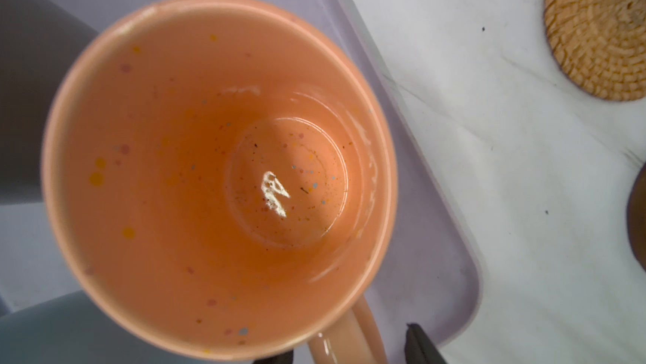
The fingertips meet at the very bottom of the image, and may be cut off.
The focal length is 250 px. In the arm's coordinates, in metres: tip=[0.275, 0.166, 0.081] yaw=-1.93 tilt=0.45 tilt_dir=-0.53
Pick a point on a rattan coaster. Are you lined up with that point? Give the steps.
Rattan coaster: at (624, 34)
Going straight down, the gripper lands at: (350, 343)
Offset right in the picture ≈ 0.182 m
Offset up in the picture ≈ 0.150 m
Picture right, in the arm's axes = (cos(yaw), sin(yaw)) = (cos(-1.93), sin(-1.93)) = (-0.352, -0.936)
Picture up, in the arm's axes = (-sin(yaw), cos(yaw)) = (0.936, -0.352)
Move = offset right × picture right + offset up × picture up = 0.182 × (-0.352, -0.936) + 0.150 × (0.936, -0.352) = (0.076, -0.223) m
Goal = tip + move = (0.275, 0.166) + (0.076, -0.223) = (0.351, -0.057) m
Length of the move = √(0.076² + (-0.223)²) = 0.236 m
Lined up (within 0.02 m)? 0.236 ≥ 0.02, so no
